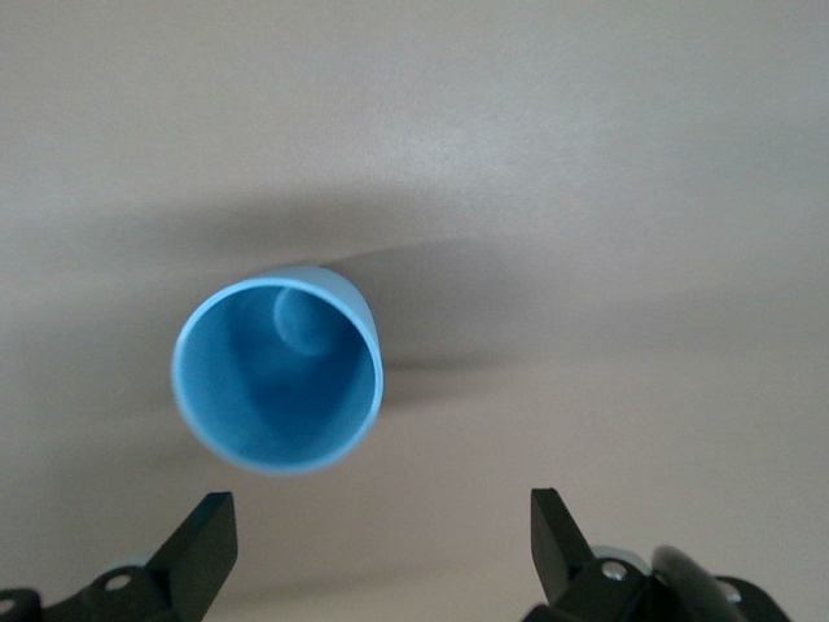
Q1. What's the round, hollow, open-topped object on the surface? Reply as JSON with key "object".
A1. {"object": "cup"}

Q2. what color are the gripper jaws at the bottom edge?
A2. The gripper jaws are black.

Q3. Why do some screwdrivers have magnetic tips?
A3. A magnetic tip holds steel screws in place so they're easier to start without dropping.

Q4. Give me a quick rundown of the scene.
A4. A single blue cup sits on a plain, pale surface, with its open end facing the camera and soft shadows around it. Two dark gripper jaws reach in from the bottom corners, spread apart. Nothing else is on the surface.

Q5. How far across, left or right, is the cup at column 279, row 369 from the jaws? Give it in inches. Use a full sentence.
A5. The side offset from the fingertips to the cup at column 279, row 369 works out to 2.5 inches left.

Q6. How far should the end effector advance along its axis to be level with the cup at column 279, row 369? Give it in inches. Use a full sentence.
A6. The approach depth from the fingertips to the cup at column 279, row 369 is about 4.3 inches.

